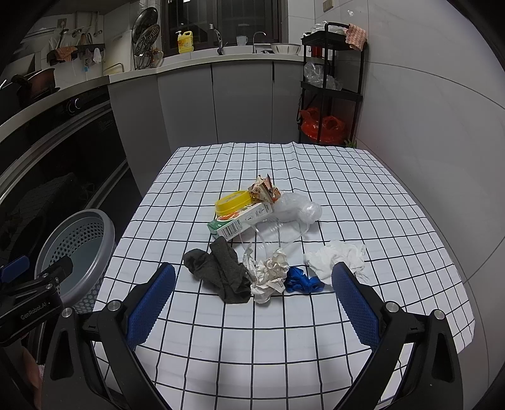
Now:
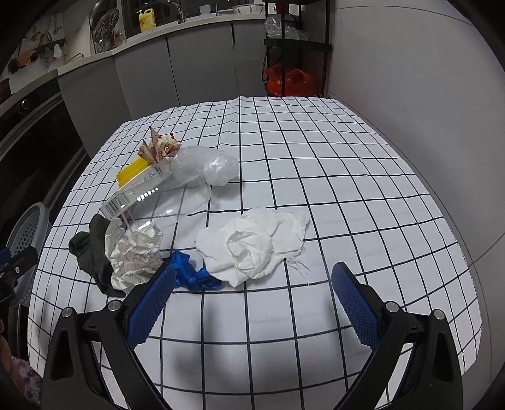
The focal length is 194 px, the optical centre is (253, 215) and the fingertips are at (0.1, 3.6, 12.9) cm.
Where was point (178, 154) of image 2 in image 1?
[284, 198]
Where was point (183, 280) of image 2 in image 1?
[303, 285]
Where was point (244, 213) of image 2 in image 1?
[326, 244]
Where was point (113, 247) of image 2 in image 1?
[253, 263]
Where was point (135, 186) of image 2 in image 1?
[248, 218]
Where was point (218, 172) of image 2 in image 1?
[312, 215]
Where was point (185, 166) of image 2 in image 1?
[290, 208]
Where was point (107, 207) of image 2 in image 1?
[223, 231]
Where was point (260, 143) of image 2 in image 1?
[322, 191]
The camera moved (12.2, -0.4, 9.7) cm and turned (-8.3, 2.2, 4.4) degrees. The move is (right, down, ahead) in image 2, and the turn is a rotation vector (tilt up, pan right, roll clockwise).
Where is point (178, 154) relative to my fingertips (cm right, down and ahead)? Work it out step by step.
Same point in image 1: (284, 198)
Lens distortion: too large to triangulate
Estimated depth: about 20.6 cm
Right of the camera: about -8.7 cm
Down from the camera: about -7.1 cm
From the fingertips = (right, down, depth) - fingertips = (-8.7, -7.1, 20.6) - (0.1, 3.6, 12.9) = (-8.8, -10.7, 7.7) cm
Between the fingers? no
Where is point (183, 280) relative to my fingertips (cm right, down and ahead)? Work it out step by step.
Same point in image 1: (303, 285)
Lens distortion: too large to triangulate
Estimated depth: about 15.2 cm
Right of the camera: about -6.1 cm
Down from the camera: about 5.6 cm
From the fingertips = (right, down, depth) - fingertips = (-6.1, 5.6, 15.2) - (0.1, 3.6, 12.9) = (-6.2, 2.0, 2.3) cm
Between the fingers? no
